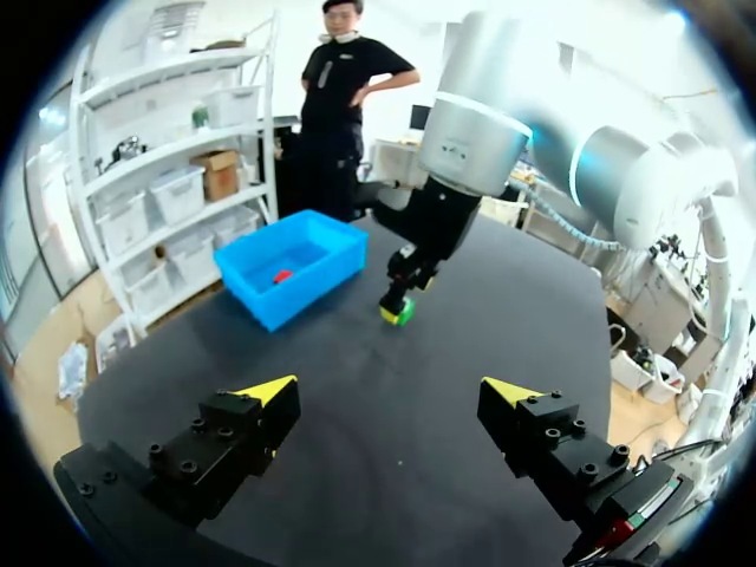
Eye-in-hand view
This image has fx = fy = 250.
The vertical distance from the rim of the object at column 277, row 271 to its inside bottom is 7 cm.
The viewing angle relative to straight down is 51 degrees.
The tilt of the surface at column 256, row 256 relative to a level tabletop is 84 degrees.
